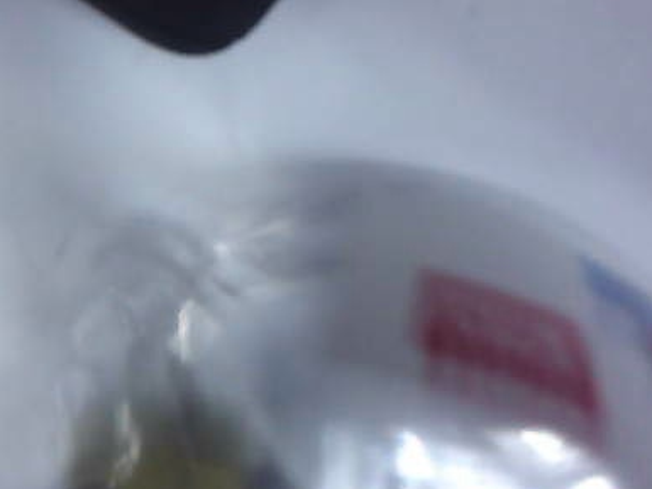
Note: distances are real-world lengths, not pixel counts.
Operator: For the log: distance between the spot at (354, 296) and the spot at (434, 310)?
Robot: 1.0 centimeters
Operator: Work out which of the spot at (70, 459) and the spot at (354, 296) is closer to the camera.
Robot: The spot at (354, 296)
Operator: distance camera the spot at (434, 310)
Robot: 9.5 centimeters
